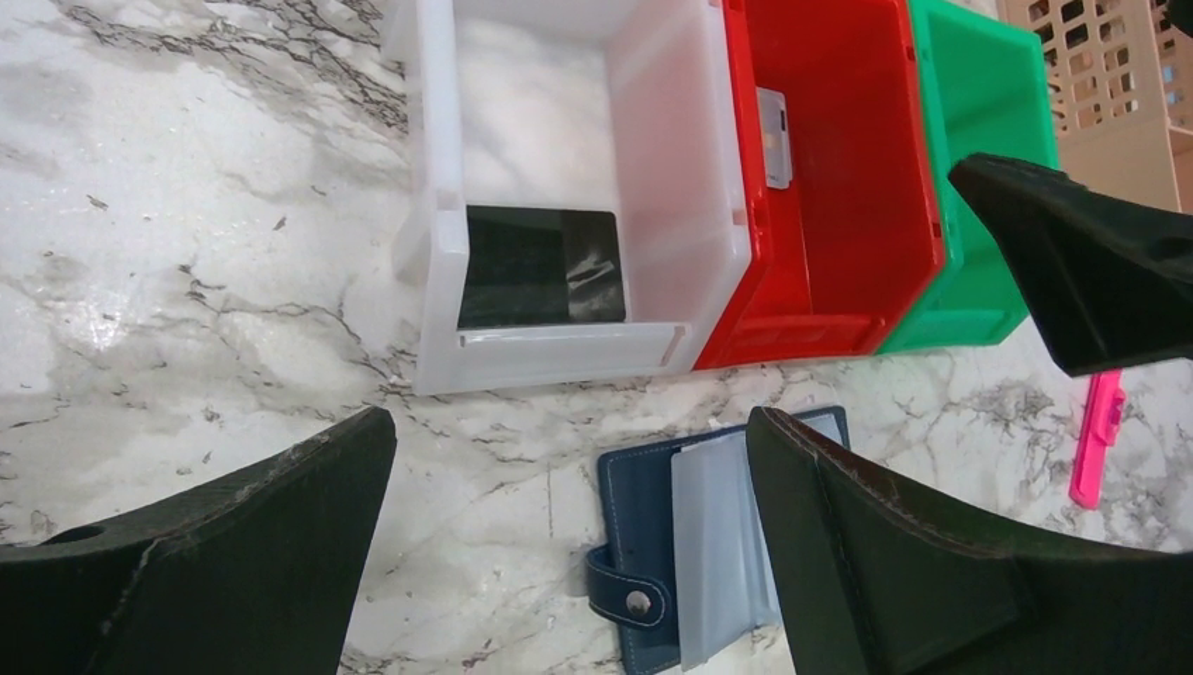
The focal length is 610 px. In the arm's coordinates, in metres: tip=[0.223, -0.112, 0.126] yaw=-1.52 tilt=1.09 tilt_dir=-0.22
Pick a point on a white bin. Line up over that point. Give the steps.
White bin: pixel (628, 153)
Spot straight below the gripper: (453, 429)
Error right in the picture ≈ 0.080 m
Error up in the picture ≈ 0.135 m
Picture right, in the arm's axes = (cos(yaw), sin(yaw)) = (cos(-1.52), sin(-1.52)) = (0.051, -0.999)
Picture up, in the arm's axes = (-sin(yaw), cos(yaw)) = (0.999, 0.051)
Move = error right × picture right + error up × picture up = 0.080 × (0.051, -0.999) + 0.135 × (0.999, 0.051) = (0.139, -0.073) m
Target = tip + move = (0.223, -0.112) + (0.139, -0.073) = (0.362, -0.185) m
Distance to move = √(0.139² + (-0.073)²) = 0.157 m
Lined up already (within 0.02 m)? 0.157 ≥ 0.02, so no
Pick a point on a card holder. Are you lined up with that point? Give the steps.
Card holder: pixel (632, 563)
Spot straight below the gripper: (453, 429)
Error right in the picture ≈ 0.081 m
Error up in the picture ≈ -0.059 m
Picture right, in the arm's axes = (cos(yaw), sin(yaw)) = (cos(-1.52), sin(-1.52)) = (0.051, -0.999)
Picture up, in the arm's axes = (-sin(yaw), cos(yaw)) = (0.999, 0.051)
Move = error right × picture right + error up × picture up = 0.081 × (0.051, -0.999) + (-0.059) × (0.999, 0.051) = (-0.055, -0.084) m
Target = tip + move = (0.223, -0.112) + (-0.055, -0.084) = (0.168, -0.196) m
Distance to move = √((-0.055)² + (-0.084)²) = 0.100 m
Lined up (within 0.02 m)? 0.100 ≥ 0.02, so no
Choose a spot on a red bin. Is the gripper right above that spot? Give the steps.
Red bin: pixel (847, 239)
Spot straight below the gripper: (453, 429)
Error right in the picture ≈ 0.205 m
Error up in the picture ≈ 0.104 m
Picture right, in the arm's axes = (cos(yaw), sin(yaw)) = (cos(-1.52), sin(-1.52)) = (0.051, -0.999)
Picture up, in the arm's axes = (-sin(yaw), cos(yaw)) = (0.999, 0.051)
Move = error right × picture right + error up × picture up = 0.205 × (0.051, -0.999) + 0.104 × (0.999, 0.051) = (0.114, -0.199) m
Target = tip + move = (0.223, -0.112) + (0.114, -0.199) = (0.337, -0.311) m
Distance to move = √(0.114² + (-0.199)²) = 0.229 m
Lined up (within 0.02 m)? 0.229 ≥ 0.02, so no
